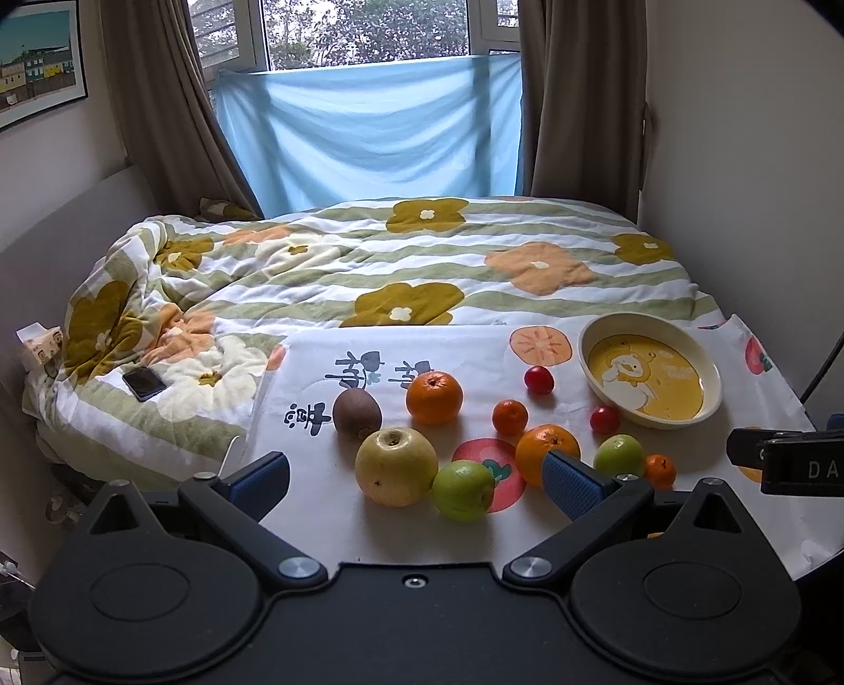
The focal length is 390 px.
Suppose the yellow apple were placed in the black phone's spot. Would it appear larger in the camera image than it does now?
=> no
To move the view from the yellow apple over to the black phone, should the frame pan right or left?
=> left
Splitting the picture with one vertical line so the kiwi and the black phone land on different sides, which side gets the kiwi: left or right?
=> right
